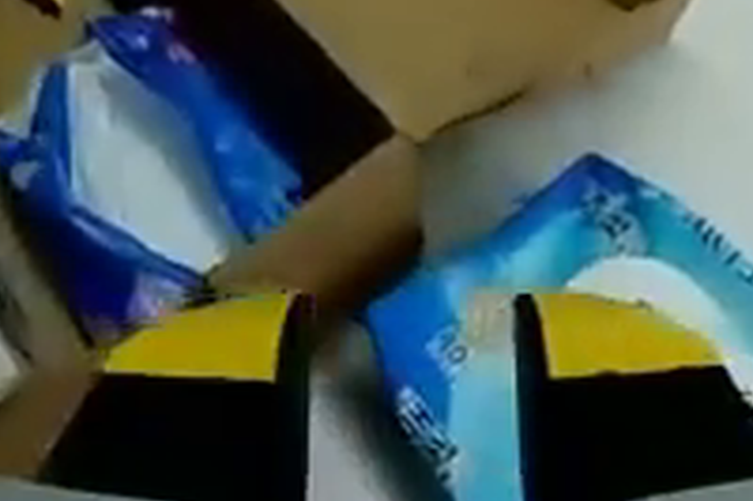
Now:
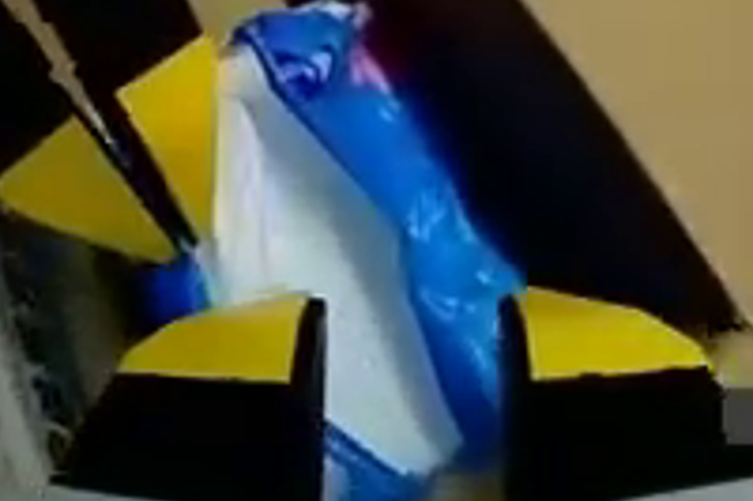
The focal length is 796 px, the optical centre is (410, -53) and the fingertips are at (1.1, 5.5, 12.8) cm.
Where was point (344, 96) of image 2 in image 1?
[166, 66]
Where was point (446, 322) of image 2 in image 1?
[235, 183]
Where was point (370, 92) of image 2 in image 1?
[183, 63]
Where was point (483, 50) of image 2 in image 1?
[235, 7]
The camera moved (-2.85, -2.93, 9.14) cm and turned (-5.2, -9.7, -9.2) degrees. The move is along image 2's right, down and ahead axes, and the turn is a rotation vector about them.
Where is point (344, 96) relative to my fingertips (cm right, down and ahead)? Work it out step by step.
Match in image 1: (166, 66)
Lens distortion: small
Corrected for the turn = (166, 66) rotated by (5.2, 9.7, 9.2) degrees = (299, -38)
Parallax in y = -38 − 96 = -134 px
Pixels from centre = -38 − (-53) = 15 px
Depth = (focal length × move down − pixels from centre × move ahead) ÷ parallax = (796 × (-2.93) − 15 × 9.14) ÷ (-134) = (-2332.28 − 137.1) ÷ (-134) = -2469.38 ÷ (-134) = 18.4 cm
Right of the camera = (x − centre x) × depth ÷ focal length = (344 − 410) × 18.4 ÷ 796 = -1.5 cm
Down from the camera = (y − centre y) × depth ÷ focal length = (96 − (-53)) × 18.4 ÷ 796 = 3.4 cm
From the fingertips = (right, down, depth) − fingertips = (-1.5, 3.4, 18.4) − (1.1, 5.5, 12.8) = (-2.6, -2.1, 5.6) cm
Between the fingers? no
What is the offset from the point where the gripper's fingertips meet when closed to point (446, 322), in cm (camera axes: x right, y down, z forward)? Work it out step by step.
Match in image 1: (235, 183)
Lens distortion: noticeable, but triangulation still works here
Corrected for the turn = (235, 183) rotated by (5.2, 9.7, 9.2) degrees = (346, 83)
Parallax in y = 83 − 322 = -239 px
Pixels from centre = 83 − (-53) = 136 px
Depth = (focal length × move down − pixels from centre × move ahead) ÷ parallax = (796 × (-2.93) − 136 × 9.14) ÷ (-239) = (-2332.28 − 1243.04) ÷ (-239) = -3575.32 ÷ (-239) = 15.0 cm
Right of the camera ≈ 0.7 cm
Down from the camera ≈ 7.7 cm
From the fingertips = (right, down, depth) − fingertips = (0.7, 7.7, 15.0) − (1.1, 5.5, 12.8) = (-0.4, 2.2, 2.2) cm
Between the fingers? no
